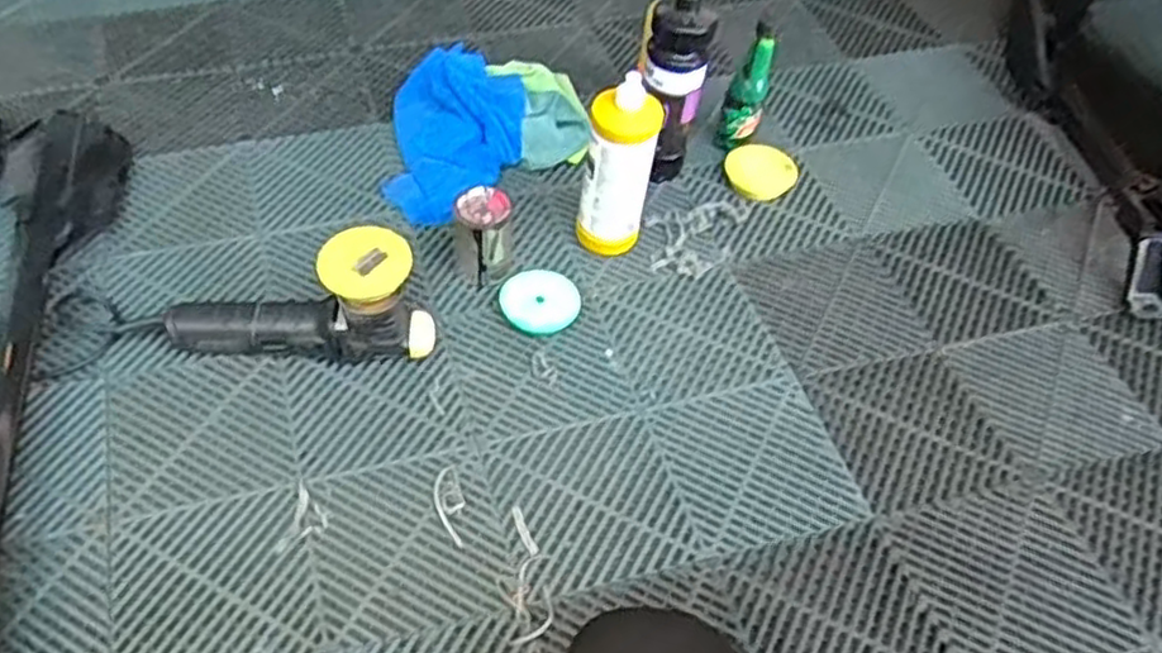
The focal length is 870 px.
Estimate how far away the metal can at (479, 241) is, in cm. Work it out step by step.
Endpoints: (482, 185), (482, 285)
Actual size ≈ 12.7 cm
Apparent size = 285 - 185 = 100 px
Depth = focal length * actual size / apparent size = 870 * 12.7 / 100 = 110.5 cm
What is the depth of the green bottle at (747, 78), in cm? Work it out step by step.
Endpoints: (765, 21), (726, 151)
Actual size ≈ 19.1 cm
Apparent size = sqrt((765 - 726)^2 + (151 - 21)^2) = 136 px
Depth = focal length * actual size / apparent size = 870 * 19.1 / 136 = 122.2 cm
